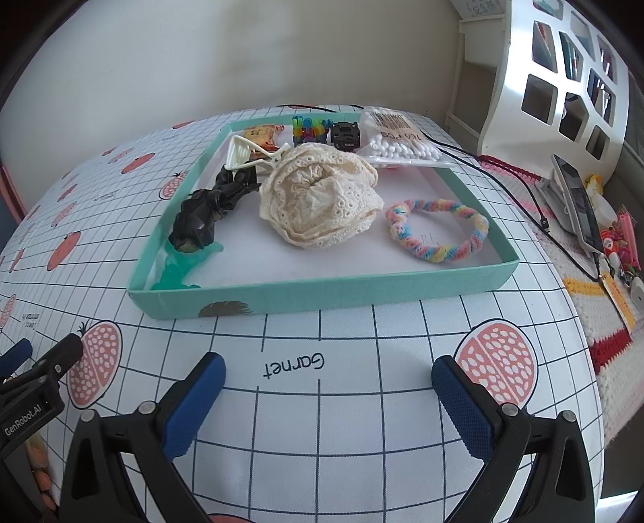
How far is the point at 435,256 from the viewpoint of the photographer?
0.148 meters

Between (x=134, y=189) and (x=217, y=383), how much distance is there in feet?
0.999

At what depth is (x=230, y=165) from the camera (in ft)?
0.586

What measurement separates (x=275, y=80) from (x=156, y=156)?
345mm

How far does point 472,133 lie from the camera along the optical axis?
35.3 centimetres

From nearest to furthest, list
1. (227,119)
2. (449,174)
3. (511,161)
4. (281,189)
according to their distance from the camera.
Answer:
(281,189) → (449,174) → (511,161) → (227,119)

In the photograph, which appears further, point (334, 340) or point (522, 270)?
point (522, 270)

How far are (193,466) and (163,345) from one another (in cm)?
7.1

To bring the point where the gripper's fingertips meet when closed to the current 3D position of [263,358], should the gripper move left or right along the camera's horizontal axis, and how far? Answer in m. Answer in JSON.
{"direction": "left", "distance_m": 0.032}

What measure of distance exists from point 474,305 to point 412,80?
58.8 centimetres

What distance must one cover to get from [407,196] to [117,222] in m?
0.303

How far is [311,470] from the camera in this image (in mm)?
85

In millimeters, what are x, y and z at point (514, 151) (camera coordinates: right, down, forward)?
(301, -210, 264)

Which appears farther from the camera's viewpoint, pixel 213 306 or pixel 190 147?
pixel 190 147

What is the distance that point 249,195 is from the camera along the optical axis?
200mm

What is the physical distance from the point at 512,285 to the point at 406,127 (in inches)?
6.13

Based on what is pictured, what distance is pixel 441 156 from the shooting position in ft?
0.588

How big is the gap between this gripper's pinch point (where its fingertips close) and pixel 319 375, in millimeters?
19

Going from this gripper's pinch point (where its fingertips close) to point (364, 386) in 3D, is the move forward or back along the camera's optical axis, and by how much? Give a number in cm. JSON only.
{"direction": "back", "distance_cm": 2.0}

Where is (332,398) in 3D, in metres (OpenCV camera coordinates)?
(0.003, 0.053, 0.106)

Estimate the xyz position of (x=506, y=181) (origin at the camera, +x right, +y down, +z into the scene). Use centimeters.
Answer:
(25.9, -14.6, 26.2)

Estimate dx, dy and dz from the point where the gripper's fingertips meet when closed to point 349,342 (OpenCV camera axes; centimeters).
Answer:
(1.1, -0.7, -0.6)

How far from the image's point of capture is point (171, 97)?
0.431m

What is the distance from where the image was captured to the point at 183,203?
135 mm

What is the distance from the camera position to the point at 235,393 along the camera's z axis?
10.6cm

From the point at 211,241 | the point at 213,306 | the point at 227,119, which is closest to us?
the point at 213,306

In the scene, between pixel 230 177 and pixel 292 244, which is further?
pixel 230 177
